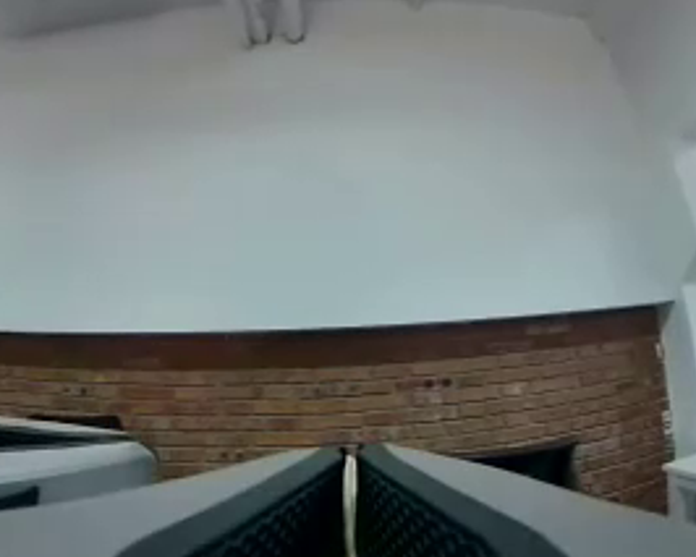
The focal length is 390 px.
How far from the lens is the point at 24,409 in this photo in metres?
1.431

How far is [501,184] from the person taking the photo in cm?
157.6

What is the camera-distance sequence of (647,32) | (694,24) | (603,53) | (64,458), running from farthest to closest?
(603,53) > (647,32) > (694,24) > (64,458)

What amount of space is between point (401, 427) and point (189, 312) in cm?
91.3

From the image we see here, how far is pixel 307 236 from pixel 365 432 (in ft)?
2.577

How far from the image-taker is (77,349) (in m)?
1.500

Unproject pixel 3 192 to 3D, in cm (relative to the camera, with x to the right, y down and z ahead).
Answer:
(-161.7, -38.0, 149.1)

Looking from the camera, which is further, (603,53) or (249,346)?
(603,53)

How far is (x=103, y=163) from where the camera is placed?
153.5cm

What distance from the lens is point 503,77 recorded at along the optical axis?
1.710 m

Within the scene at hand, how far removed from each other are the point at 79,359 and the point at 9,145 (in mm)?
1132

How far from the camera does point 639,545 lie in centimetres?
5.4

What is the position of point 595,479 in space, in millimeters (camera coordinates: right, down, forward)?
(1051, 881, 1443)

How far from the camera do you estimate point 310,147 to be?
5.178ft

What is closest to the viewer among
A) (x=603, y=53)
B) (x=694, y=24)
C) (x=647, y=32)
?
(x=694, y=24)

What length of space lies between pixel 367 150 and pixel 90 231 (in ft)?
3.951

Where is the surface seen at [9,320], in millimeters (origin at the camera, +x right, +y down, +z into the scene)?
(-1419, 195, 1371)

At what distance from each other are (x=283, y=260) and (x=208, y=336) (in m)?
0.443

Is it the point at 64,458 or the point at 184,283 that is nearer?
the point at 64,458

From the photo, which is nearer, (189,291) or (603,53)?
(189,291)

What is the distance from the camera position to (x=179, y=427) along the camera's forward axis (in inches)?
57.25

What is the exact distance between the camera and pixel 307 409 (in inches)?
58.58

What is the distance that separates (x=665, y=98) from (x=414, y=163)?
1305 mm
